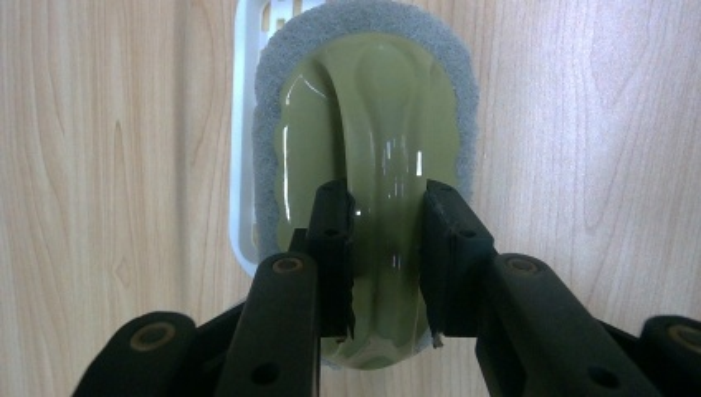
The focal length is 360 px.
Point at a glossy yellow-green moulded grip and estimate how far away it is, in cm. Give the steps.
Position in the image: (366, 131)
Endpoints: (367, 33), (367, 368)
Span in the image = 368 − 33 = 335 px
Actual span ≈ 9.7 cm
Depth = focal length × actual span / span in the image = 360 × 9.7 / 335 = 10.4 cm
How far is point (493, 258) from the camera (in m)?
0.07
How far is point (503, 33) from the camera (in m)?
0.17
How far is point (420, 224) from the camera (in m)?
0.10
